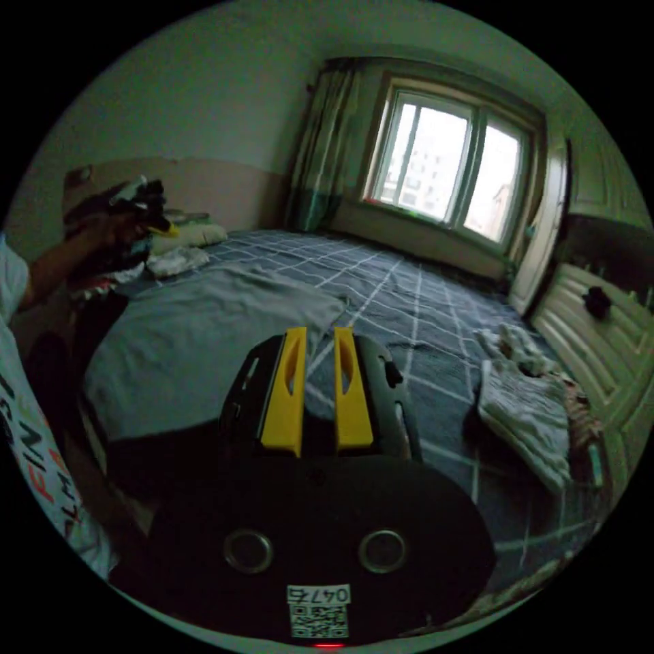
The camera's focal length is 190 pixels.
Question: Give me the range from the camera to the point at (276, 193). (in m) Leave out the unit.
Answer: 2.036

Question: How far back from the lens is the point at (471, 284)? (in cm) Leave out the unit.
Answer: 186.8

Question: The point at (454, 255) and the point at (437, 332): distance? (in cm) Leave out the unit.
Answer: 183.9

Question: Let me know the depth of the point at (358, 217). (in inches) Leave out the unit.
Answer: 88.1

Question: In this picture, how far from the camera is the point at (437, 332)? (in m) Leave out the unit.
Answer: 0.804

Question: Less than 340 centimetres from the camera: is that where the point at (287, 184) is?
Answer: Yes

